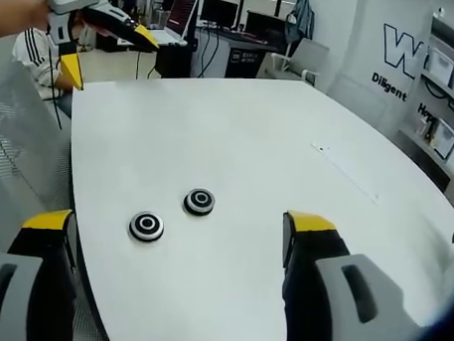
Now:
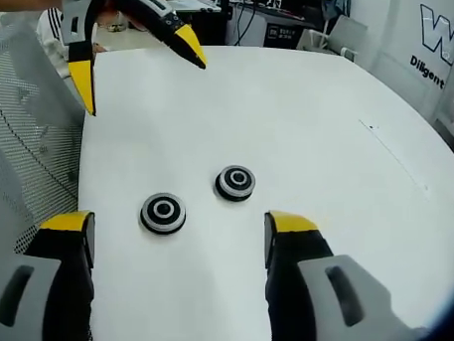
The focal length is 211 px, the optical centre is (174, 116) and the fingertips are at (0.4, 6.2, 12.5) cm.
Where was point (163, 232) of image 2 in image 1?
[147, 240]
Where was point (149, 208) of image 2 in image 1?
[136, 222]
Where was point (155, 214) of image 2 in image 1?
[141, 226]
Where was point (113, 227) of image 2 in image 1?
[106, 235]
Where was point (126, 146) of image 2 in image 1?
[109, 172]
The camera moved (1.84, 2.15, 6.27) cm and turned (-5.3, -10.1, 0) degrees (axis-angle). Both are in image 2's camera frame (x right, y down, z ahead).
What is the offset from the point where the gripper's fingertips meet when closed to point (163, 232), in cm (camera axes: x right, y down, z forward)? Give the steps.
Match in image 1: (147, 240)
Lens distortion: too large to triangulate
Estimated depth ~ 17.3 cm
Right of the camera ~ -1.0 cm
Down from the camera ~ 10.7 cm
From the fingertips = (right, down, depth) - fingertips = (-1.0, 10.7, 17.3) - (0.4, 6.2, 12.5) = (-1.4, 4.5, 4.8) cm
If I closed now, would that point be between the fingertips? no
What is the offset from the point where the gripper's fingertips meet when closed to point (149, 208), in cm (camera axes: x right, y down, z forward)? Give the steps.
Match in image 1: (136, 222)
Lens distortion: too large to triangulate
Estimated depth ~ 18.5 cm
Right of the camera ~ -2.3 cm
Down from the camera ~ 8.7 cm
From the fingertips = (right, down, depth) - fingertips = (-2.3, 8.7, 18.5) - (0.4, 6.2, 12.5) = (-2.7, 2.5, 6.0) cm
If I closed now, would that point be between the fingertips? no
